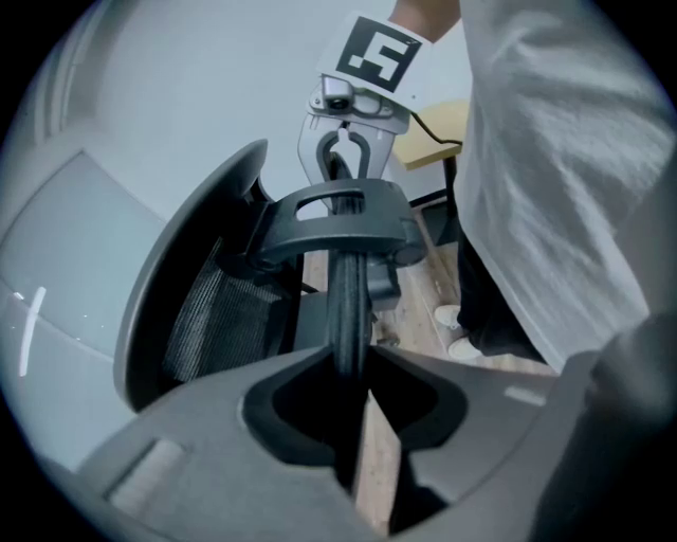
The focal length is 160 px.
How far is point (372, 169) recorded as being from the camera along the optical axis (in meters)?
0.165

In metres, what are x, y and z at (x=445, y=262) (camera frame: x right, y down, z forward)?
(0.736, -0.061, 1.005)

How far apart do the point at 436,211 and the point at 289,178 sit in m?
1.224

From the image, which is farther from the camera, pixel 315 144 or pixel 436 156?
pixel 436 156

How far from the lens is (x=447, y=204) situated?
3.281 ft

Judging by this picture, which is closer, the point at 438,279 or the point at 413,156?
the point at 413,156

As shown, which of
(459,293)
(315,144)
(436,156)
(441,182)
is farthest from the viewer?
(441,182)

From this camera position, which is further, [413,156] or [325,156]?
[413,156]

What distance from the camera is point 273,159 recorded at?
958 millimetres

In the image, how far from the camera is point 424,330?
2.919ft

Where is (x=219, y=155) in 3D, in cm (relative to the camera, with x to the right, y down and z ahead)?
(-84.3, -80.3, 80.0)

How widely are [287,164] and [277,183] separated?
171 mm

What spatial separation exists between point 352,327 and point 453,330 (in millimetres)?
1004

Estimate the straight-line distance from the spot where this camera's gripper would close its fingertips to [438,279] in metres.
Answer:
1.086

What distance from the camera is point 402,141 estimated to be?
0.632 m

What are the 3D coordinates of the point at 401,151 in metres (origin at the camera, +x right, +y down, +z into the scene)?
(0.269, -0.532, 0.592)

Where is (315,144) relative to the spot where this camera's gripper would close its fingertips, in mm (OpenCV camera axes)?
(-35, -188, 33)

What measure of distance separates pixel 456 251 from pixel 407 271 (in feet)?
1.262

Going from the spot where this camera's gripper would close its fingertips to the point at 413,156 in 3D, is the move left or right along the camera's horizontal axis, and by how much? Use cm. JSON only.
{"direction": "right", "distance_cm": 28.9}

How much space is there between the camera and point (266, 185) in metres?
1.102

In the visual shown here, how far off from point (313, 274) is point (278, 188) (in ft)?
3.148

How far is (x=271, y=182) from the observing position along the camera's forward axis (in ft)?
3.586

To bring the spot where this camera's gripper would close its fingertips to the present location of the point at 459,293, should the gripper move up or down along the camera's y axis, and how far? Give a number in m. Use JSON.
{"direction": "down", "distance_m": 0.092}

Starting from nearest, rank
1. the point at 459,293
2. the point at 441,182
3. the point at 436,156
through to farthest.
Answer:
the point at 436,156 → the point at 459,293 → the point at 441,182

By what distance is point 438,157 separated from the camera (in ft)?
1.694

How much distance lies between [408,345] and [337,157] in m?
1.038

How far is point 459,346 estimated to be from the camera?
68.6 cm
